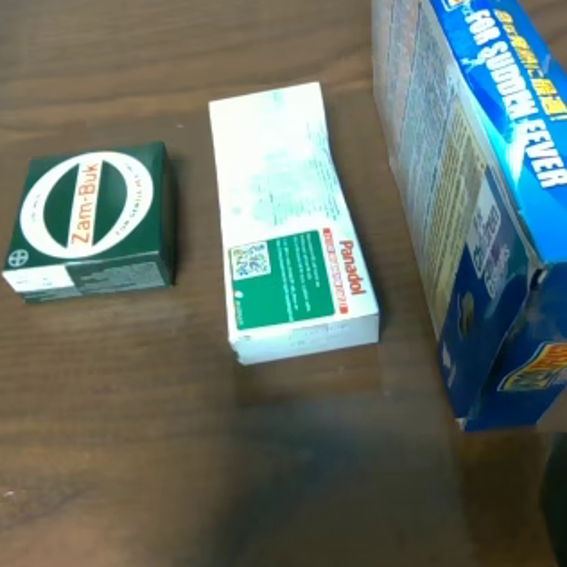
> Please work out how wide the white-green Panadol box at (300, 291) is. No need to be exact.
5cm wide.
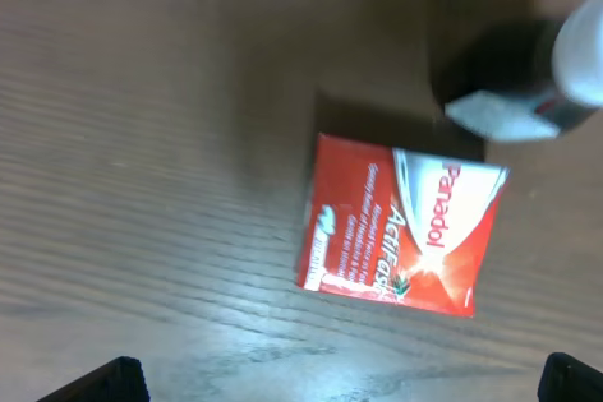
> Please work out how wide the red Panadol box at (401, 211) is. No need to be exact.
8cm wide.
